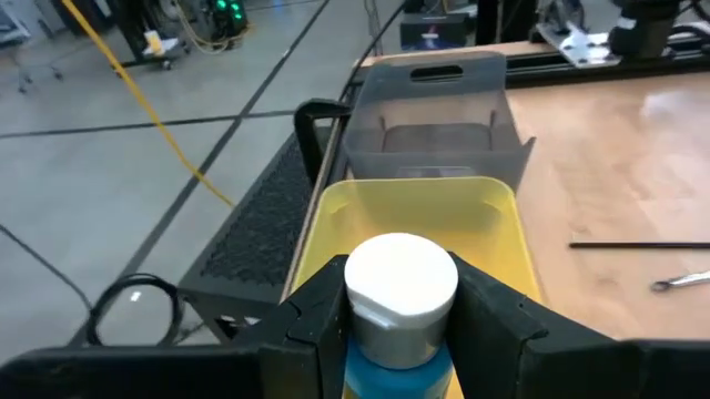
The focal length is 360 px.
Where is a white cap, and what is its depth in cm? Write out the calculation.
Position in the image: (401, 269)
Edge pixels: (345, 280), (457, 280)
Span in pixels = 457 − 345 = 112 px
Physical span ≈ 2.7 cm
Distance = focal length × physical span ÷ span in pixels = 360 × 2.7 ÷ 112 = 8.7 cm
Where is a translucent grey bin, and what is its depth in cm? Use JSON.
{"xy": [429, 129], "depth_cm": 41.9}
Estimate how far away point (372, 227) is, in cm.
29.2
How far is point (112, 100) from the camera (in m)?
3.179
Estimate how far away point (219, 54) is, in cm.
377.3
